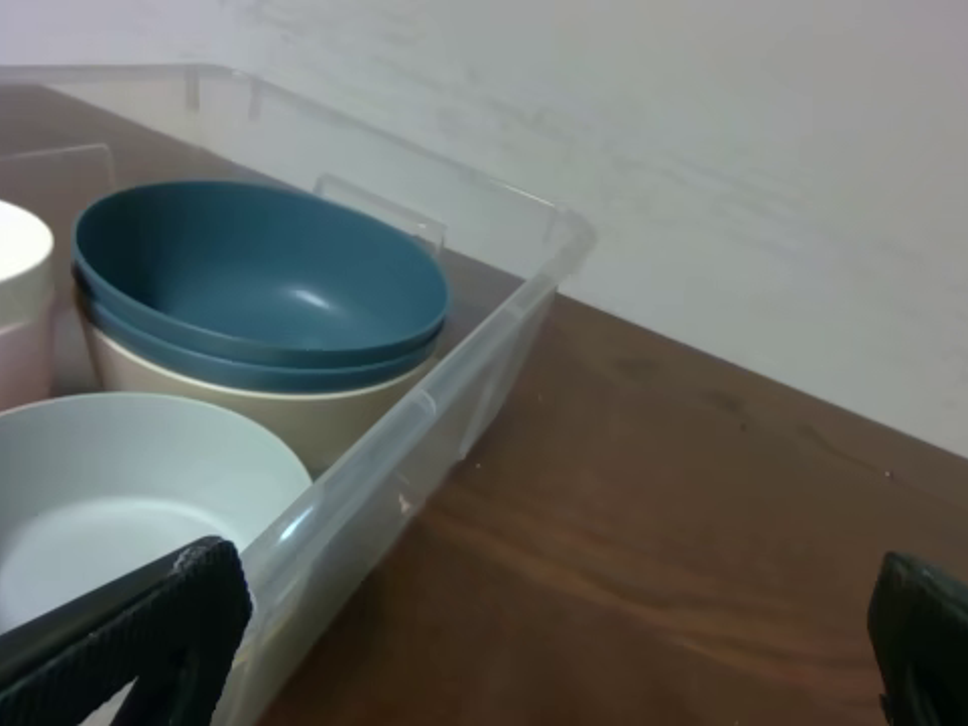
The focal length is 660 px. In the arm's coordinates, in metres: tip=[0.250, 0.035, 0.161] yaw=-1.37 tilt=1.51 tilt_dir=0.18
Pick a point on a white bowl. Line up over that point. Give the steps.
White bowl: at (319, 422)
Spot straight below the gripper: below the picture
Error right in the picture ≈ -0.074 m
Error up in the picture ≈ 0.167 m
Picture right, in the arm's axes = (cos(yaw), sin(yaw)) = (cos(-1.37), sin(-1.37)) = (0.199, -0.980)
Picture up, in the arm's axes = (-sin(yaw), cos(yaw)) = (0.980, 0.199)
Move = error right · picture right + error up · picture up = -0.074 · (0.199, -0.980) + 0.167 · (0.980, 0.199) = (0.149, 0.106) m
Target = tip + move = (0.250, 0.035) + (0.149, 0.106) = (0.399, 0.141) m
Distance to move = √(0.149² + 0.106²) = 0.183 m
Lined up before the move (within 0.02 m)? 0.183 ≥ 0.02, so no
